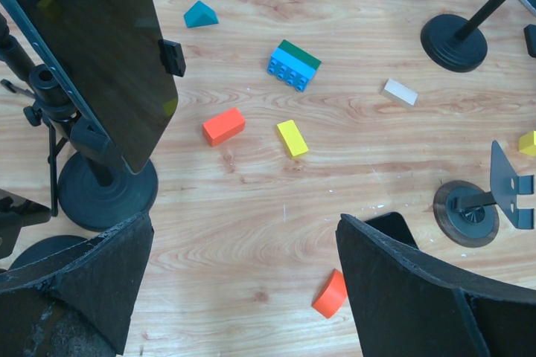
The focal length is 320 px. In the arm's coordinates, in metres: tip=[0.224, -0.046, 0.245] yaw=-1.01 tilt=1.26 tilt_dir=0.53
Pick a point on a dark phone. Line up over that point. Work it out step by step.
Dark phone: at (388, 223)
Where the gripper would land: (220, 270)
Gap right in the picture ≈ 0.212 m
Gap up in the picture ≈ 0.062 m
Picture right, in the arm's axes = (cos(yaw), sin(yaw)) = (cos(-1.01), sin(-1.01)) = (0.532, -0.847)
Picture up, in the arm's axes = (-sin(yaw), cos(yaw)) = (0.847, 0.532)
Move = gap right * picture right + gap up * picture up = 0.212 * (0.532, -0.847) + 0.062 * (0.847, 0.532) = (0.165, -0.147) m
Goal = tip + move = (0.224, -0.046) + (0.165, -0.147) = (0.389, -0.193) m
Distance to move = sqrt(0.165^2 + (-0.147)^2) = 0.221 m
Lined up before the move (within 0.02 m)? 0.221 >= 0.02, so no
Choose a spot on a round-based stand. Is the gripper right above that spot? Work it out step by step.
Round-based stand: at (470, 224)
Where the gripper would land: (220, 270)
Gap right in the picture ≈ 0.328 m
Gap up in the picture ≈ 0.064 m
Picture right, in the arm's axes = (cos(yaw), sin(yaw)) = (cos(-1.01), sin(-1.01)) = (0.532, -0.847)
Picture up, in the arm's axes = (-sin(yaw), cos(yaw)) = (0.847, 0.532)
Move = gap right * picture right + gap up * picture up = 0.328 * (0.532, -0.847) + 0.064 * (0.847, 0.532) = (0.229, -0.244) m
Goal = tip + move = (0.224, -0.046) + (0.229, -0.244) = (0.453, -0.290) m
Distance to move = sqrt(0.229^2 + (-0.244)^2) = 0.335 m
Lined up (within 0.02 m)? 0.335 >= 0.02, so no
